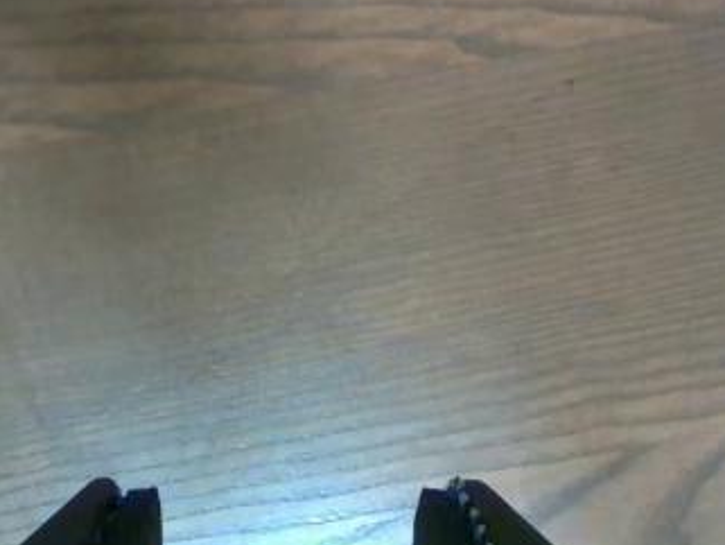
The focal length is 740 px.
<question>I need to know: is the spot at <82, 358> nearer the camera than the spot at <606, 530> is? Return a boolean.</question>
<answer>True</answer>
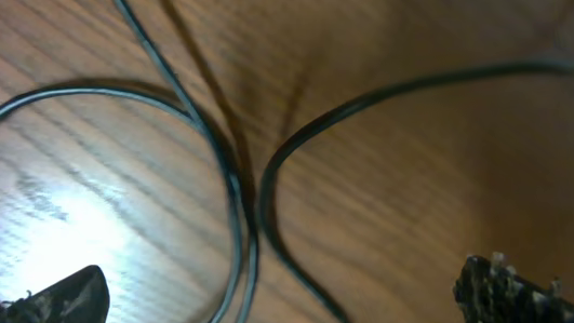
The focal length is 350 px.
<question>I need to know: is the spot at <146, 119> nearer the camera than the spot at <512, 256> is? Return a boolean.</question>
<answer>True</answer>
